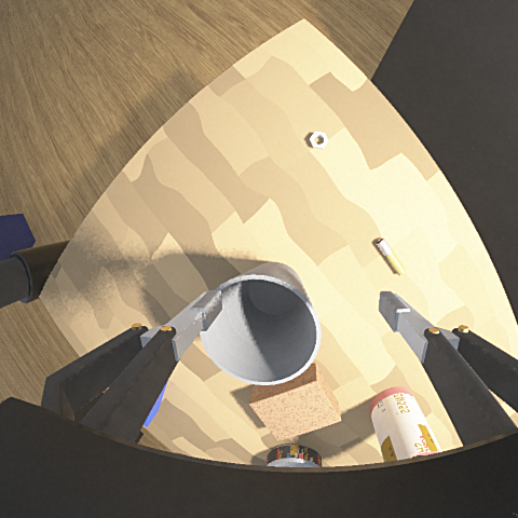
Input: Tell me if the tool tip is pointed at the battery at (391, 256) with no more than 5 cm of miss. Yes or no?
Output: no
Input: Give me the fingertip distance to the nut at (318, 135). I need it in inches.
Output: approx. 7.1 in
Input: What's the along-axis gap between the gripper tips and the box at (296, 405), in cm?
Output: approx. 9.1 cm
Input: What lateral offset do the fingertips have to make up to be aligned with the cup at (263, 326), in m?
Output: left by 0.037 m
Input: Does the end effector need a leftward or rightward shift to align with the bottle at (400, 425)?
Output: right
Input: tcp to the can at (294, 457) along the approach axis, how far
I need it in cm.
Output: approx. 10.0 cm
